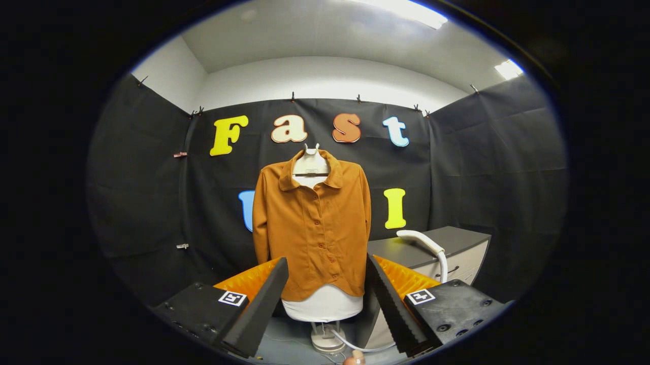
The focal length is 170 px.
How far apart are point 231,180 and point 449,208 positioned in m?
1.515

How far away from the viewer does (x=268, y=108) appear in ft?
3.046

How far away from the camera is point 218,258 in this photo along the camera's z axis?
2.637 feet

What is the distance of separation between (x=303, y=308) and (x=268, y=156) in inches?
35.96

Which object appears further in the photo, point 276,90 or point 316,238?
point 276,90

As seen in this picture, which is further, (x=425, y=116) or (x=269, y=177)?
(x=425, y=116)

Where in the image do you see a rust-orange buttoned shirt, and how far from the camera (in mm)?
(314, 223), 557 mm

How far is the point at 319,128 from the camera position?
1017 millimetres

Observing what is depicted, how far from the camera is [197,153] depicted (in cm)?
80.9

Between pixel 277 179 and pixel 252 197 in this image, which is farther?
pixel 252 197

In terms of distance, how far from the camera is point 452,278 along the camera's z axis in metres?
0.406

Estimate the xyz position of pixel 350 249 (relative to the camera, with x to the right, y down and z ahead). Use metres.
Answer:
(0.076, 0.243, 0.547)

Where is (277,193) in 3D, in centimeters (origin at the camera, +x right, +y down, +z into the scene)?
(-17.6, 1.5, 55.5)

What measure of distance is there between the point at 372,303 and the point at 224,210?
93.4cm

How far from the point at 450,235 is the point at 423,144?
0.894 metres

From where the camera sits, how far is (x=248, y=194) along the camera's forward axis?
86.9 centimetres

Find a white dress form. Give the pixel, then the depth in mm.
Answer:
(323, 305), 494 mm

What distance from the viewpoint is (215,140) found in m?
0.839

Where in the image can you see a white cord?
(355, 347)

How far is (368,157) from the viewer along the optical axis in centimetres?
107.8
